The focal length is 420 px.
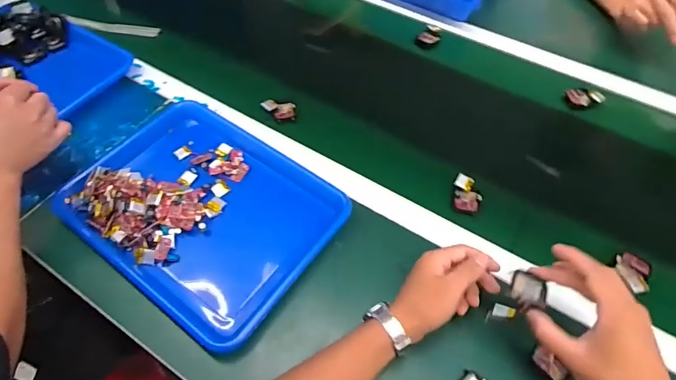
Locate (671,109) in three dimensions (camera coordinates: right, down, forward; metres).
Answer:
(0.509, -0.123, 0.654)

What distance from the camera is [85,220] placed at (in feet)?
1.751

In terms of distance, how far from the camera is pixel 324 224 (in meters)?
0.542

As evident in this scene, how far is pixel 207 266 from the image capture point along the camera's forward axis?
1.732 feet

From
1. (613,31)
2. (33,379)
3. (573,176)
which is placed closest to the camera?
(33,379)

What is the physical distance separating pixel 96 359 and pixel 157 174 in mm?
335

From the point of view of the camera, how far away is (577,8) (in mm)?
868

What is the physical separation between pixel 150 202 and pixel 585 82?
0.706 meters

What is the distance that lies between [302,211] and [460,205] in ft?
0.698

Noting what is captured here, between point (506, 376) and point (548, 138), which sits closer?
point (506, 376)

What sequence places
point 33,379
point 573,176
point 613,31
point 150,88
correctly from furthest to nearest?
point 573,176 > point 613,31 > point 150,88 > point 33,379

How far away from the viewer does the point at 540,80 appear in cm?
74.3

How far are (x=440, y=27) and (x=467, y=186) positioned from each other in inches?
14.25

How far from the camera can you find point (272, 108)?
65.8cm

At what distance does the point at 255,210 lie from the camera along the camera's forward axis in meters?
0.561

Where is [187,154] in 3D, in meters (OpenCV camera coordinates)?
(-0.218, -0.051, 0.606)

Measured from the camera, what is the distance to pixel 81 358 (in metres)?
0.645

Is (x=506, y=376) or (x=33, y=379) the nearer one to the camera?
(x=506, y=376)

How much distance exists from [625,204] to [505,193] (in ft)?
1.039

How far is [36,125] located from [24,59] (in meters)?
0.302

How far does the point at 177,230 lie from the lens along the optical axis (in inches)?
21.02

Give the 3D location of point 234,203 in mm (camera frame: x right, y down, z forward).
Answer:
(-141, 18, 567)
